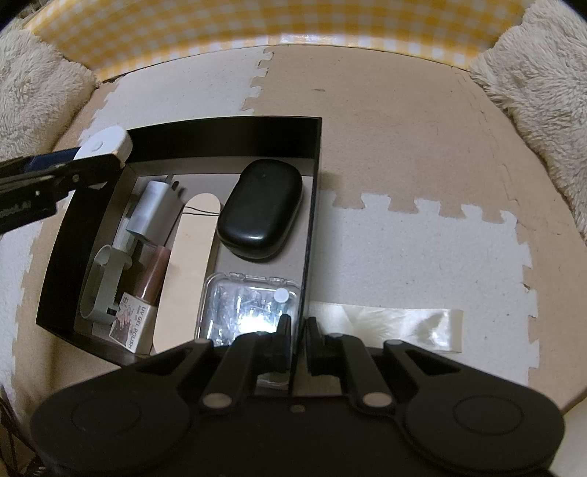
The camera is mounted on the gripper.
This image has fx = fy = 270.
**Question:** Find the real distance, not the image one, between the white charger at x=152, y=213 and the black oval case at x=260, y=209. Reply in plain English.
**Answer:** About 87 mm apart.

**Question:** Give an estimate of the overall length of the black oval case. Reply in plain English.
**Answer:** That's around 79 mm.

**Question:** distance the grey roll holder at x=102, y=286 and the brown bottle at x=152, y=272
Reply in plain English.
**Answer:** The distance is about 44 mm.

